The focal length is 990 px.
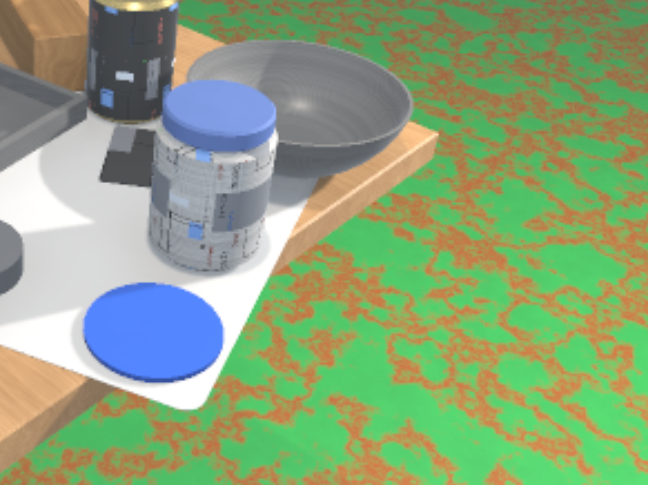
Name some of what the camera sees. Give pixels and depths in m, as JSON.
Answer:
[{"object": "coaster", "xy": [152, 332], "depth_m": 0.609}]

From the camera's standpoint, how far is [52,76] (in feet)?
2.704

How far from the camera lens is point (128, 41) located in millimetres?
765

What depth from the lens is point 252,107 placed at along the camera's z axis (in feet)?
2.098

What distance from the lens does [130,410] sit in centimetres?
155.3

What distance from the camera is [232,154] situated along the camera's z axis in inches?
24.40

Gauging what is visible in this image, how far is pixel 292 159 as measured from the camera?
728 mm

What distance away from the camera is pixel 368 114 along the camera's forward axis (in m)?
0.836

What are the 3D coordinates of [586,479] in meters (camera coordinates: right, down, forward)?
(0.377, 0.350, 1.633)

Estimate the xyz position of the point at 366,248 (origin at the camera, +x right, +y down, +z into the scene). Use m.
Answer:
(0.076, 0.008, 2.018)

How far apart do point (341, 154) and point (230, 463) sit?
88.7cm

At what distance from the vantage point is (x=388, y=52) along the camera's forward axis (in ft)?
9.119
